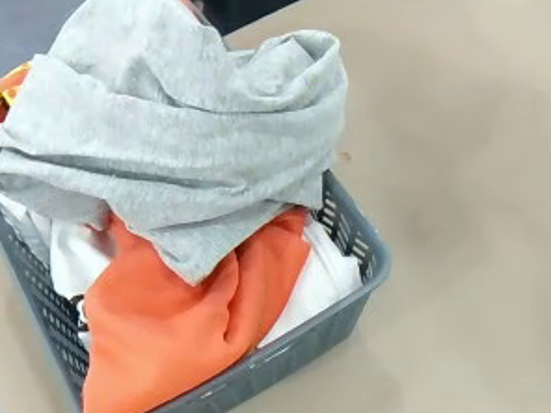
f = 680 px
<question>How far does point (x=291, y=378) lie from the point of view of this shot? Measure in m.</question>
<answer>0.517 m</answer>
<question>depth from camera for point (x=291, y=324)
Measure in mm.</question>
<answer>442 mm</answer>
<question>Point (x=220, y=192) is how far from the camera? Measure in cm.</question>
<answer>38.3 cm</answer>
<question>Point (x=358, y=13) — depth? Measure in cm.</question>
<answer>69.6 cm</answer>
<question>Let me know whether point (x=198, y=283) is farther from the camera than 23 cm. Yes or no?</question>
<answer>yes</answer>
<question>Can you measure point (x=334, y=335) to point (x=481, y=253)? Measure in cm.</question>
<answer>16.1 cm</answer>
